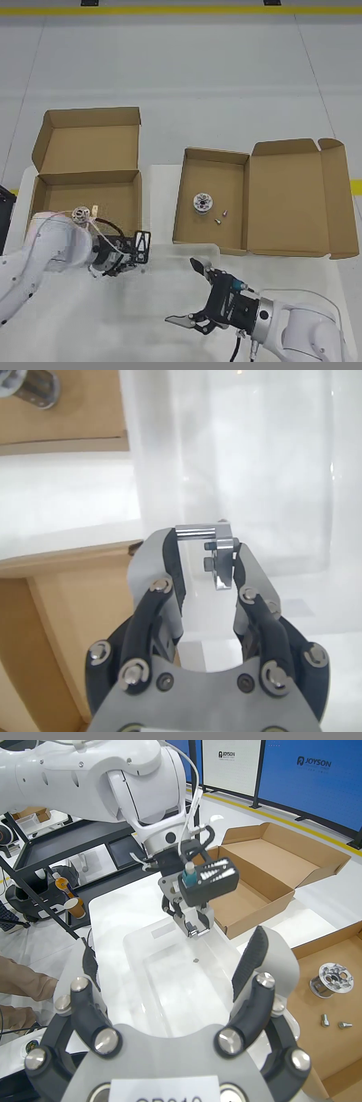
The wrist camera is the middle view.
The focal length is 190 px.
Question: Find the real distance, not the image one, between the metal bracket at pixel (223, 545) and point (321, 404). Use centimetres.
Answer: About 19.7 centimetres.

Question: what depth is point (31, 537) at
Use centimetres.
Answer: Looks like 26.2 centimetres.

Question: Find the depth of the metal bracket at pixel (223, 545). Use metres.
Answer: Around 0.125 metres.

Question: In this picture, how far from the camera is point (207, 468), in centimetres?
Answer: Roughly 21.1 centimetres from the viewpoint.

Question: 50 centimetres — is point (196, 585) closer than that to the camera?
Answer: yes

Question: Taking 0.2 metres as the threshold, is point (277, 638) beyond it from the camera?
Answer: no

